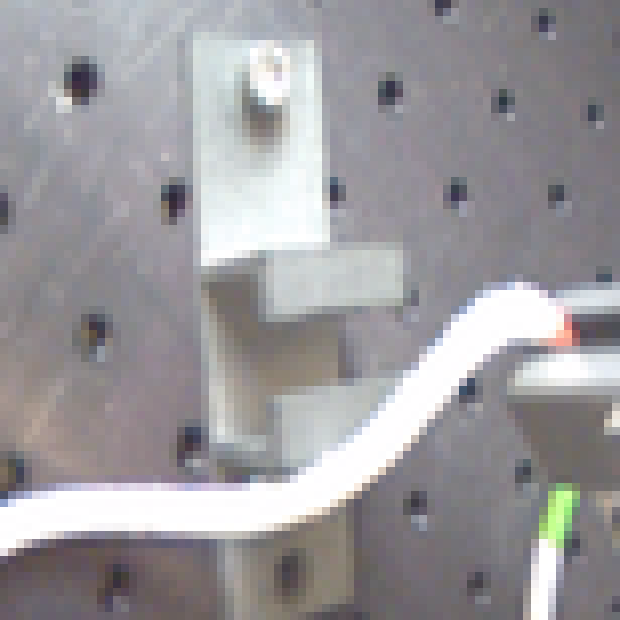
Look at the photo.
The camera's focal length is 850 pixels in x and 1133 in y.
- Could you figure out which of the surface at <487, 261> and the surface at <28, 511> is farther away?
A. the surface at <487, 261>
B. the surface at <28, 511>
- A
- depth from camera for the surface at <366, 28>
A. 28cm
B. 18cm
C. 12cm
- B
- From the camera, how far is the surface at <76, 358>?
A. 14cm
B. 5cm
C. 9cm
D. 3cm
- A
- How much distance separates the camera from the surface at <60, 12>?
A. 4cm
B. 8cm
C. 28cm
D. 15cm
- D
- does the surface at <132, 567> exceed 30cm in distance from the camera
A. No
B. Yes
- A
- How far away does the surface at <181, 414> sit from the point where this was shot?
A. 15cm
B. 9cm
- A
